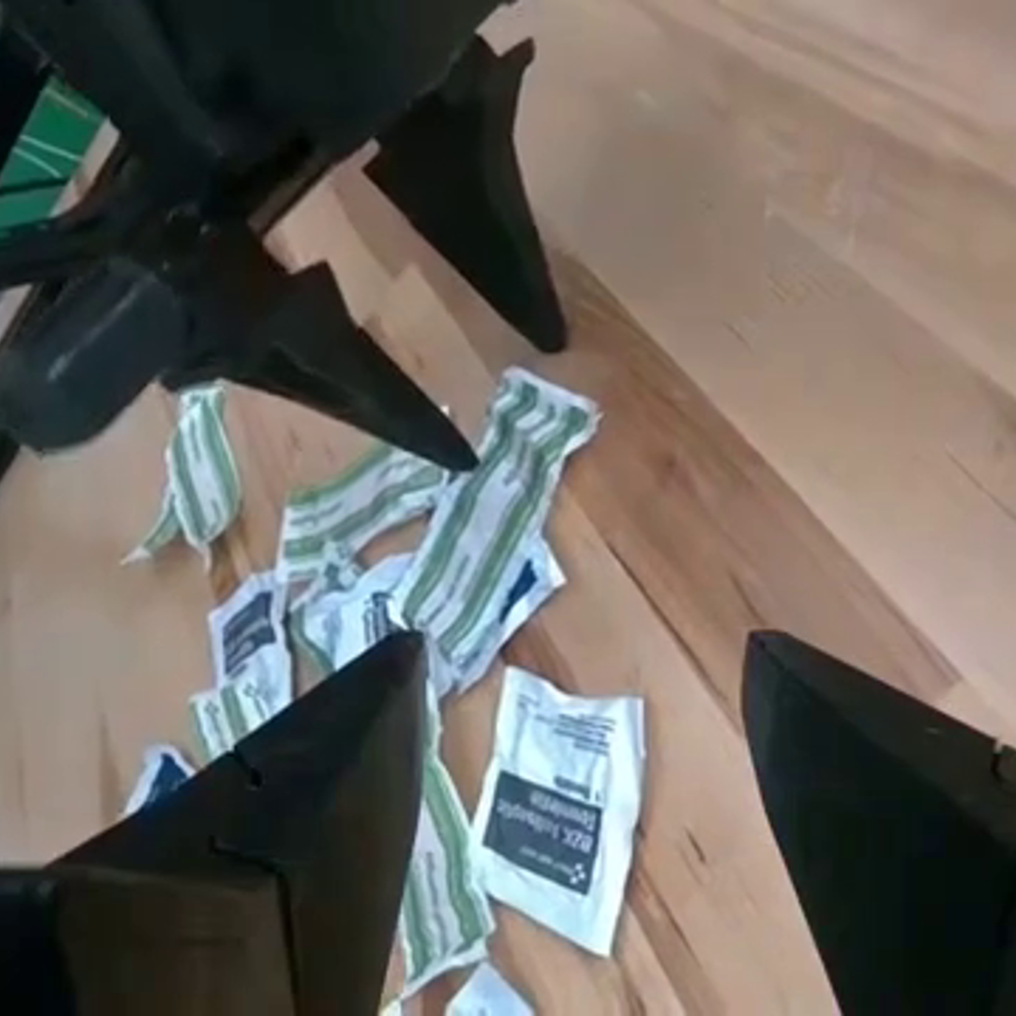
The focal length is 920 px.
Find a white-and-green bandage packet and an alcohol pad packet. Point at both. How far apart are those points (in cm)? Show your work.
White-and-green bandage packet: pixel (376, 495), depth ≈ 30.6 cm
Alcohol pad packet: pixel (560, 802), depth ≈ 22.0 cm
Difference across the image ≈ 9.4 cm
Depth difference = 30.6 - 22.0 = 8.6 cm
Distance = √(difference across the image² + depth difference²) = √(9.4² + 8.6²) = 12.7 cm
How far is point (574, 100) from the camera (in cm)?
29.8
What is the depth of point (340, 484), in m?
0.322
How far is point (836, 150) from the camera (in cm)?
22.4
